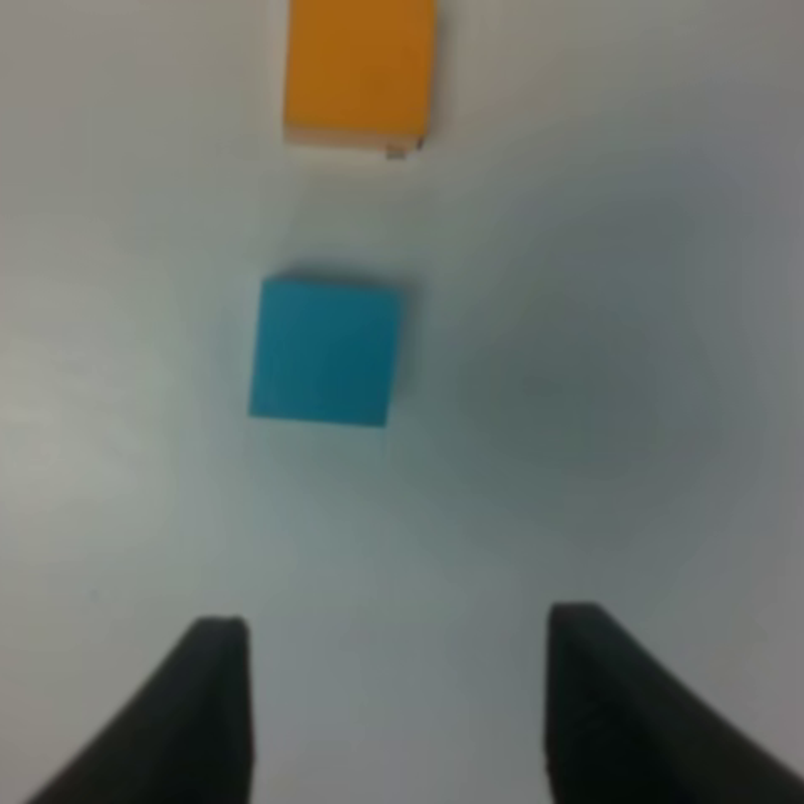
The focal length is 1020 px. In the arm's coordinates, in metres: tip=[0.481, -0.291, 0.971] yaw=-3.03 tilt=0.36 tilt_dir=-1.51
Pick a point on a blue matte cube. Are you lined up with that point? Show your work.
Blue matte cube: pixel (325, 335)
Spot straight below the gripper: (324, 470)
Gap right in the image ~ -0.001 m
Gap up in the image ~ 0.043 m
Image right, in the arm's axes = (cos(yaw), sin(yaw)) = (cos(-3.03), sin(-3.03)) = (-0.994, -0.111)
Image up, in the arm's axes = (-sin(yaw), cos(yaw)) = (0.111, -0.994)
Move = gap right * image right + gap up * image up = -0.001 * (-0.994, -0.111) + 0.043 * (0.111, -0.994) = (0.006, -0.043) m
Target = tip + move = (0.481, -0.291) + (0.006, -0.043) = (0.487, -0.334) m
Length of the move = sqrt(0.006**2 + (-0.043)**2) = 0.043 m
Lined up (within 0.02 m)? 0.043 >= 0.02, so no
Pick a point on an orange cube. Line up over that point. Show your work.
Orange cube: pixel (359, 57)
Spot straight below the gripper: (324, 470)
Gap right in the image ~ 0.008 m
Gap up in the image ~ 0.122 m
Image right, in the arm's axes = (cos(yaw), sin(yaw)) = (cos(-3.03), sin(-3.03)) = (-0.994, -0.111)
Image up, in the arm's axes = (-sin(yaw), cos(yaw)) = (0.111, -0.994)
Move = gap right * image right + gap up * image up = 0.008 * (-0.994, -0.111) + 0.122 * (0.111, -0.994) = (0.006, -0.122) m
Target = tip + move = (0.481, -0.291) + (0.006, -0.122) = (0.487, -0.413) m
Length of the move = sqrt(0.006**2 + (-0.122)**2) = 0.122 m
Lined up before moving (within 0.02 m)? 0.122 >= 0.02, so no
